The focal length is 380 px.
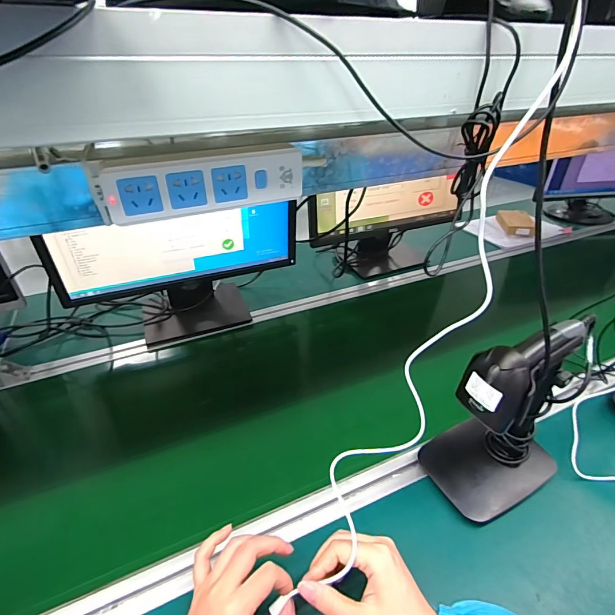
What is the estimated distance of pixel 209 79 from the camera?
0.723ft

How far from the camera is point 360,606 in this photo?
0.343 metres

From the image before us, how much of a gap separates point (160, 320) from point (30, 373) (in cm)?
25.4

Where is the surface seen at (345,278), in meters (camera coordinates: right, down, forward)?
(0.100, -0.076, 1.000)

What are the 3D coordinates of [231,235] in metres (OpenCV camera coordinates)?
(-0.155, -0.147, 0.770)

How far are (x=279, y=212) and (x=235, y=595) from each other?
64.5cm

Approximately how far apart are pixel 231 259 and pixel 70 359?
1.249 ft

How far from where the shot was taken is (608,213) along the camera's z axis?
1423 millimetres

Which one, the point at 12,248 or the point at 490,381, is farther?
the point at 12,248

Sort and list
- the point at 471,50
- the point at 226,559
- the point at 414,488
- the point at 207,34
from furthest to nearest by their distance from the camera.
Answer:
the point at 414,488 > the point at 226,559 > the point at 471,50 > the point at 207,34

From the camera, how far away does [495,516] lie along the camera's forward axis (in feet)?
1.565

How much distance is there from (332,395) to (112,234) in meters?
0.691

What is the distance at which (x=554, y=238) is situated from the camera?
1.291m

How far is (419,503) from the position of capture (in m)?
0.498

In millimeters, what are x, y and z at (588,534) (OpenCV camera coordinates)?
(353, 285, 475)

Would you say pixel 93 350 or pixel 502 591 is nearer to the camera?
pixel 502 591

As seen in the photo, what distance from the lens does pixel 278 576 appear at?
0.362 metres

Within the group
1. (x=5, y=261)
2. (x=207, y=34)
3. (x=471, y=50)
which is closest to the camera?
(x=207, y=34)

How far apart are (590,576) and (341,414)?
2.228 feet

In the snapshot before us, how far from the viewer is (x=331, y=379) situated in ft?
3.497

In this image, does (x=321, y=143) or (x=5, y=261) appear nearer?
(x=321, y=143)

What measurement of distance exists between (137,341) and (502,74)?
75.0 centimetres

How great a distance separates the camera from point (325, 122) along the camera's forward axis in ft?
0.847
